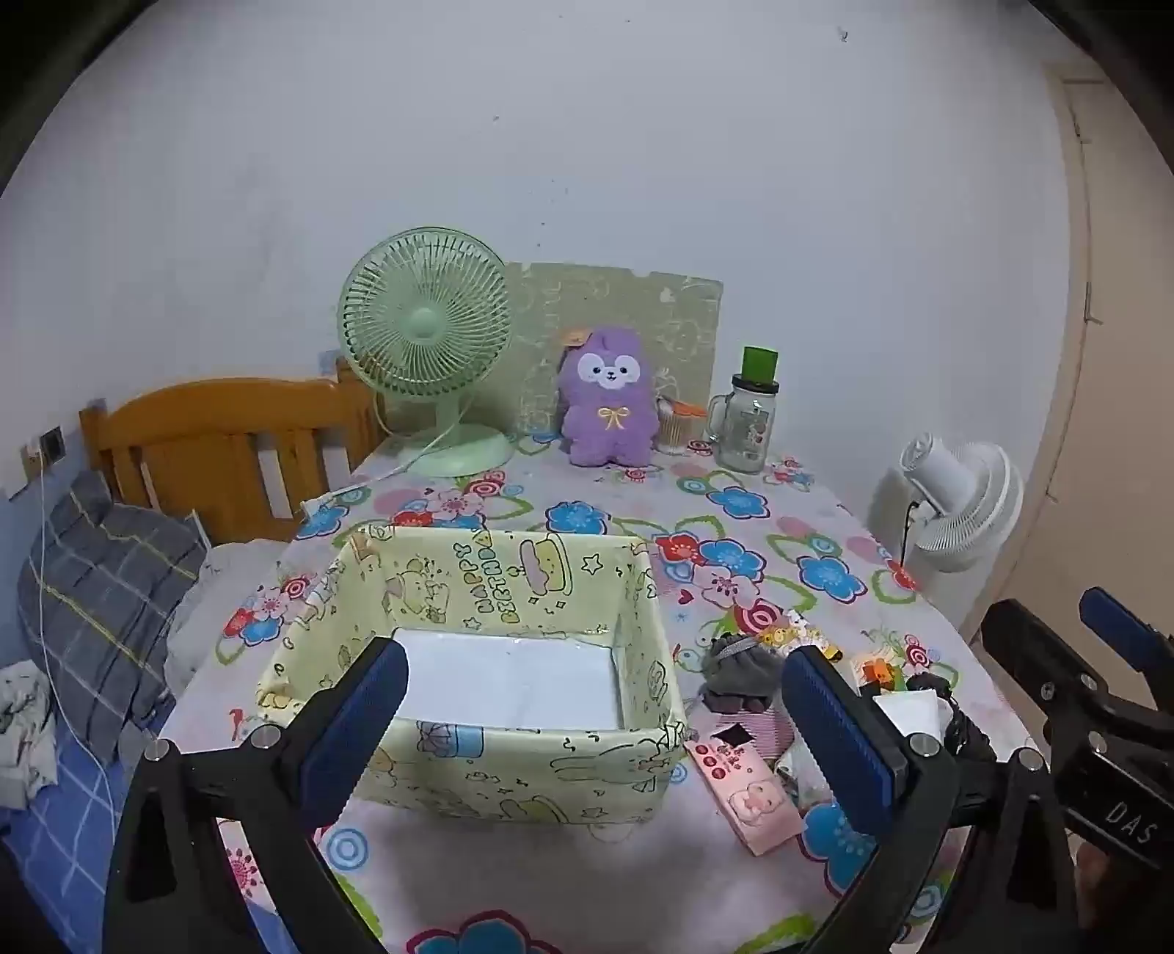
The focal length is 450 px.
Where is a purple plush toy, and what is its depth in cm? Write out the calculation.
Location: (605, 382)
Edge pixels: (566, 401), (653, 394)
Apparent span = √((653 − 566)² + (401 − 394)²) = 87 px
True span ≈ 13.1 cm
Depth = focal length × true span / apparent span = 450 × 13.1 / 87 = 67.8 cm
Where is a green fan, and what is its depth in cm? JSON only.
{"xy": [422, 306], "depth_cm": 44.3}
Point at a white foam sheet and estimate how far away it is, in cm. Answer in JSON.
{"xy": [462, 677], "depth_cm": 29.1}
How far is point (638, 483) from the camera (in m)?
0.608
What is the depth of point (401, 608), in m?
0.311
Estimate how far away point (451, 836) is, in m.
0.195
